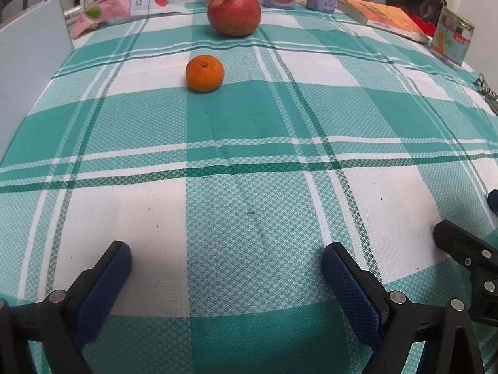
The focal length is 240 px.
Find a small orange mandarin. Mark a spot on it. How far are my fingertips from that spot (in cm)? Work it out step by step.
Where the fingertips would meet: pixel (223, 241), depth ≈ 13.1 cm
Small orange mandarin: pixel (204, 71), depth ≈ 17.9 cm
Ahead = object depth - fingertip depth = 17.9 - 13.1 = 4.8 cm
Right of the fingertips ≈ -1.5 cm
Down from the fingertips ≈ -11.8 cm
Straight-line distance = sqrt(ahead^2 + right^2 + down^2) = sqrt(4.8^2 + (-1.5)^2 + (-11.8)^2) = 12.8 cm
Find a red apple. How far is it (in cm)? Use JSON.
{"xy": [235, 9], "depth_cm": 23.0}
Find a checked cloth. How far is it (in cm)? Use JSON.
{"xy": [334, 130], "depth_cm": 16.4}
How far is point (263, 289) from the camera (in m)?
0.10
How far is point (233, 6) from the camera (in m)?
0.23
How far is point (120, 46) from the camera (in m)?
0.27
